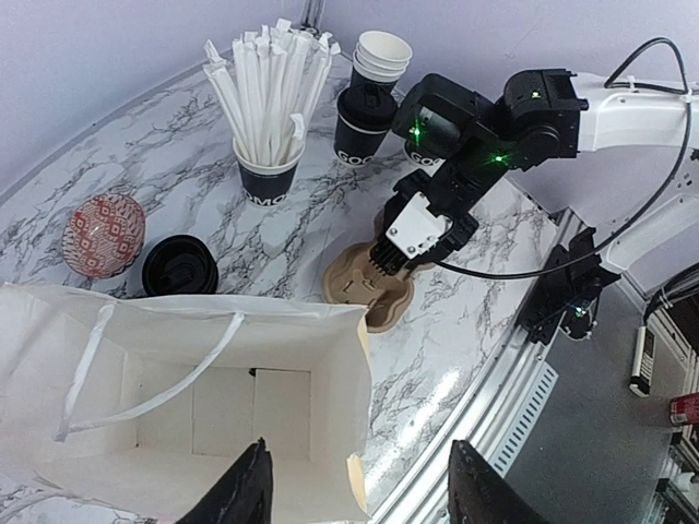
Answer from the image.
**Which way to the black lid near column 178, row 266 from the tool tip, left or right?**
Left

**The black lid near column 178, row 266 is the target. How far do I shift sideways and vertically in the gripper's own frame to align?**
Left 0.216 meters / down 0.081 meters

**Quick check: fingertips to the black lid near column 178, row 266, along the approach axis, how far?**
0.311 meters

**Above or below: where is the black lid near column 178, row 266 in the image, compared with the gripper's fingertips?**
Above

